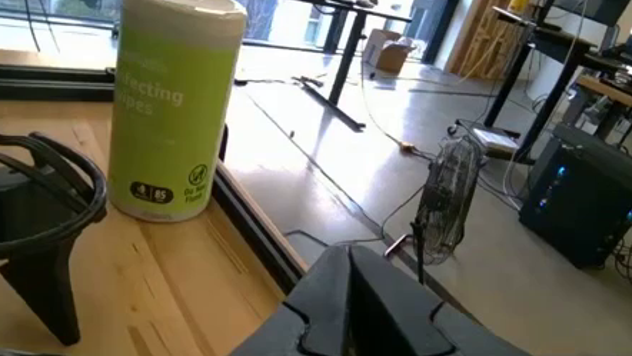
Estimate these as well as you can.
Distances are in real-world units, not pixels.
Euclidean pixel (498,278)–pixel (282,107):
174 centimetres
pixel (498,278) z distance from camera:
214 centimetres
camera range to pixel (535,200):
263 centimetres
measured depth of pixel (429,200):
179 centimetres
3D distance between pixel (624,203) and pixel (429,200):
118 centimetres
